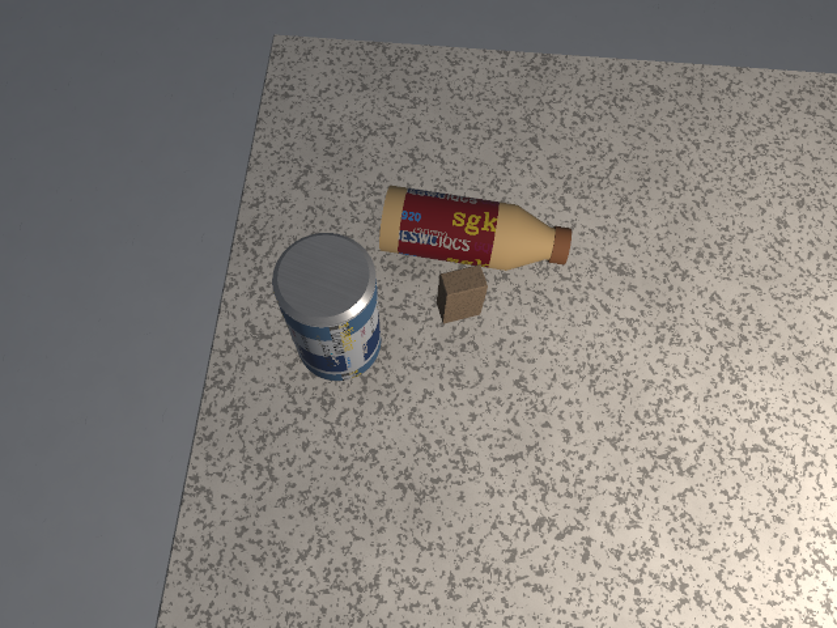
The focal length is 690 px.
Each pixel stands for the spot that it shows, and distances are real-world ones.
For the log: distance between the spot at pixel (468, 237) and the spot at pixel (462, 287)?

47 millimetres

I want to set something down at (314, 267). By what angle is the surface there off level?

0°

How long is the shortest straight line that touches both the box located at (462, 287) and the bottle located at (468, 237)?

16 millimetres

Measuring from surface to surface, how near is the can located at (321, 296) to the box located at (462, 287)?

51 millimetres

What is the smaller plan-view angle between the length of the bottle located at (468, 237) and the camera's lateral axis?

9°

